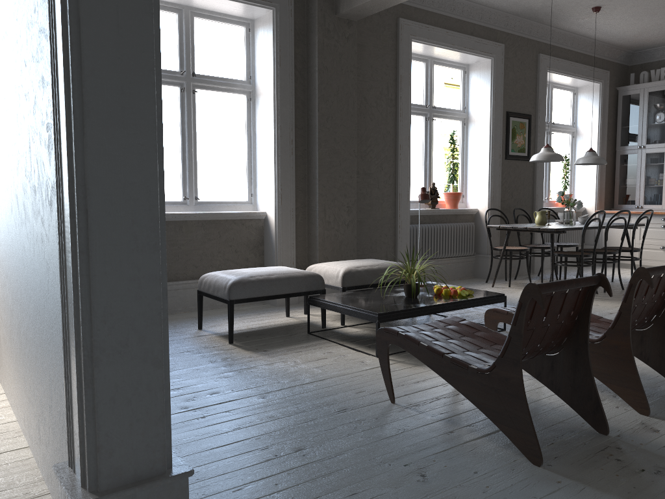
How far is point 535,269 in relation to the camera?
796cm

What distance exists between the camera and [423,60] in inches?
276

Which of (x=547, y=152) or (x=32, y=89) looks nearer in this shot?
(x=32, y=89)

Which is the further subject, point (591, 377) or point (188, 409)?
point (188, 409)

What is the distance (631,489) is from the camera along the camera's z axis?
2062mm

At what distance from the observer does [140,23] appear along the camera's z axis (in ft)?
4.62

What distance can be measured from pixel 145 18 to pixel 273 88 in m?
4.08

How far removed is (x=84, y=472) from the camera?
145 centimetres

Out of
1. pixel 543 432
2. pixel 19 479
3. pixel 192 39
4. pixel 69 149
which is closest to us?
pixel 69 149

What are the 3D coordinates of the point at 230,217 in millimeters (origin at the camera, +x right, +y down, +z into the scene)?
(-1188, -302, 5402)

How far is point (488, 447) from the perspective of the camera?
7.92 ft

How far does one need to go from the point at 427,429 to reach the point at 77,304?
1695mm

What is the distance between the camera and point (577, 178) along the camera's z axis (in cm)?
907

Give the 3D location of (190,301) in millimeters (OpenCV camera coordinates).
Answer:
(-1520, 477, 5243)

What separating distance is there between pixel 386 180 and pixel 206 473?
451 cm

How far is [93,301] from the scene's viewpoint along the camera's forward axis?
1390 mm

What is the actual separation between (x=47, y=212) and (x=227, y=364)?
6.60 feet

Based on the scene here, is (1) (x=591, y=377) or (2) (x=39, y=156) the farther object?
(1) (x=591, y=377)

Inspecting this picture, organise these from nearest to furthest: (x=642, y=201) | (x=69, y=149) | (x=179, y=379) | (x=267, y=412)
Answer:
(x=69, y=149) < (x=267, y=412) < (x=179, y=379) < (x=642, y=201)

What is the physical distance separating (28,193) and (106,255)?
0.88m

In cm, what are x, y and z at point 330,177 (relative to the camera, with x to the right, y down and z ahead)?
(-26, -70, 560)

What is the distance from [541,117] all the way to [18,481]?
7.34m

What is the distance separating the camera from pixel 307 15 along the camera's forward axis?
5.51 meters
